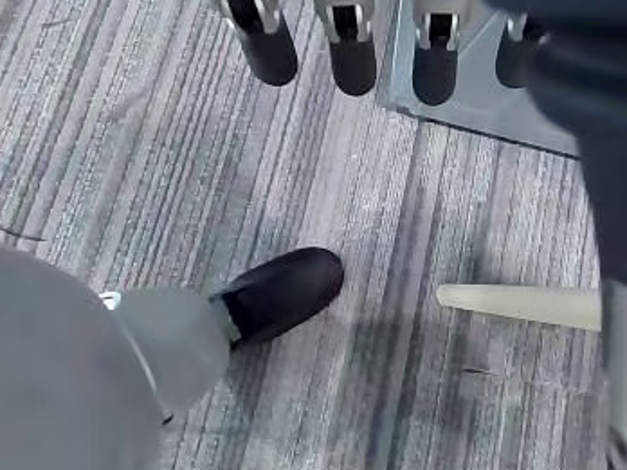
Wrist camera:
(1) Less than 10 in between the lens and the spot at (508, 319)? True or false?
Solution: False.
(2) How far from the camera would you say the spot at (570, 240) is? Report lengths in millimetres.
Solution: The depth is 592 mm.
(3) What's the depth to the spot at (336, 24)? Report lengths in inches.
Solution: It's roughly 7.5 in from the lens.
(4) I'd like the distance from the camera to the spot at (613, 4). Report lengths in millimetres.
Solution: Roughly 46 mm from the viewpoint.
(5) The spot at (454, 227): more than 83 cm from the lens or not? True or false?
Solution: False.
